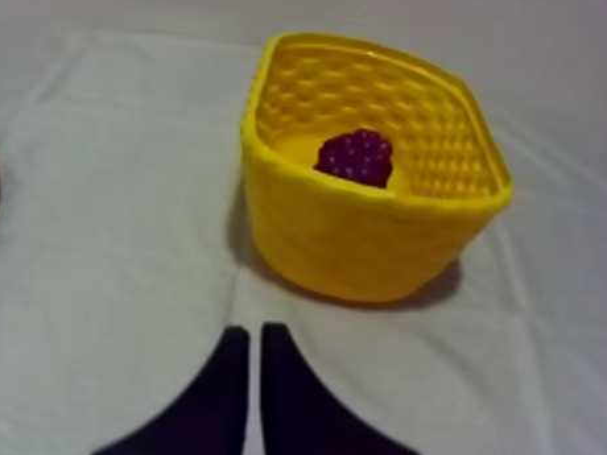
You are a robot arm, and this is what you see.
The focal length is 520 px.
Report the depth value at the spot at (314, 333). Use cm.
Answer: 33.0 cm
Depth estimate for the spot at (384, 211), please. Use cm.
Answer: 27.8 cm
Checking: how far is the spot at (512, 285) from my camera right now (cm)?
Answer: 40.0 cm
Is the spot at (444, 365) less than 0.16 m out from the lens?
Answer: no
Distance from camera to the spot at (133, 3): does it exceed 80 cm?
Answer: no
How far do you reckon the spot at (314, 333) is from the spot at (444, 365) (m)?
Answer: 0.091 m
